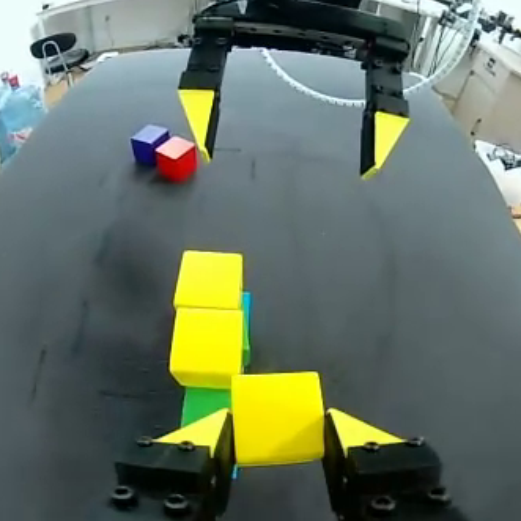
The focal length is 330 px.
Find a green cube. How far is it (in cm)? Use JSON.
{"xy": [202, 400], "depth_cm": 15.4}
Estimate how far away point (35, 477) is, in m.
0.16
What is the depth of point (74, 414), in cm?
19.2
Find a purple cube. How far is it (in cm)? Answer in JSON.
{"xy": [153, 136], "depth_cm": 30.2}
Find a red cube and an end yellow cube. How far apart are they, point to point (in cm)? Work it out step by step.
Red cube: pixel (177, 155), depth ≈ 29.1 cm
End yellow cube: pixel (208, 282), depth ≈ 15.7 cm
Gap across the image ≈ 14.1 cm
Depth gap = 29.1 − 15.7 = 13.4 cm
Distance = √(gap across the image² + depth gap²) = √(14.1² + 13.4²) = 19.5 cm
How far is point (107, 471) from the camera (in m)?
0.18
